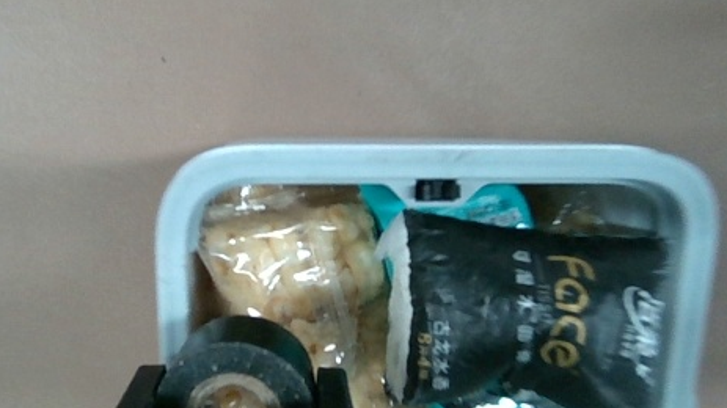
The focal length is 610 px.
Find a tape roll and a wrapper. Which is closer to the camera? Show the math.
Tape roll: at (236, 357), depth: about 14.2 cm
Wrapper: at (540, 317), depth: about 16.2 cm
Depths: 14.2 < 16.2
Closer to the camera: tape roll
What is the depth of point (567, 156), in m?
0.162
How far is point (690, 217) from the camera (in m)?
0.166
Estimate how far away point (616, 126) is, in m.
0.270
